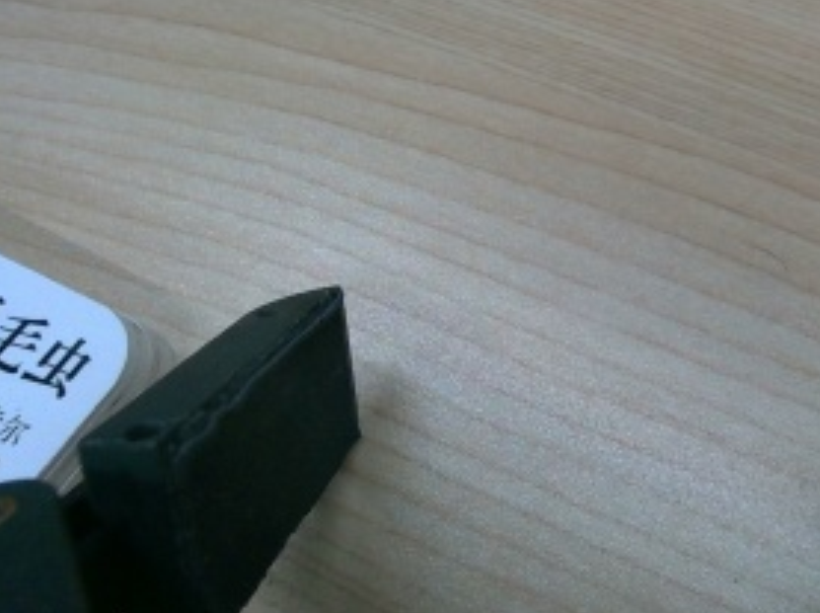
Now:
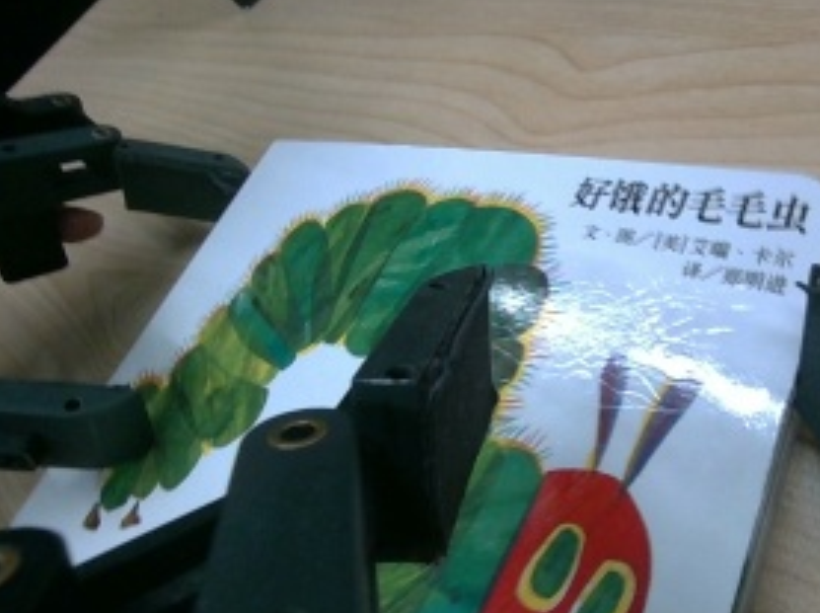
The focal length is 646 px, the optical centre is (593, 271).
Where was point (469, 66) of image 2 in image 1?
out of view
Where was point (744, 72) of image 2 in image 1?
[202, 11]
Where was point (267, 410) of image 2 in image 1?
out of view
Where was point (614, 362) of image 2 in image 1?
out of view
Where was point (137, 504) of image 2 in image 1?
out of view
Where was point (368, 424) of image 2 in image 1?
on the gripper
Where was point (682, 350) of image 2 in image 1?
out of view
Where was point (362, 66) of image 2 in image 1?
out of view
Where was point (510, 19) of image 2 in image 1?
out of view
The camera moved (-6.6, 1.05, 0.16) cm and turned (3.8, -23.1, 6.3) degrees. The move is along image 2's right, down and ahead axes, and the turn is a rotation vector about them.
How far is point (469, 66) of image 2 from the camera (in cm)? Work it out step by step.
Same point in image 1: out of view, so can't triangulate
Depth ≈ 21.5 cm
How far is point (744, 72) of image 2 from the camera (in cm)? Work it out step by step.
Same point in image 1: (202, 11)
Lens distortion: small
With the camera's turn undone = (202, 11) rotated by (-3.8, 23.1, -6.3) degrees = (486, 116)
Disparity in x = 486 − 744 = -258 px
Pixels from centre = 486 − 593 = -107 px
Depth = (focal length × move right − pixels from centre × move ahead) ÷ disparity = (646 × (-6.6) − (-107) × 0.16) ÷ (-258) = (-4263.6 − (-17.12)) ÷ (-258) = -4246.48 ÷ (-258) = 16.5 cm
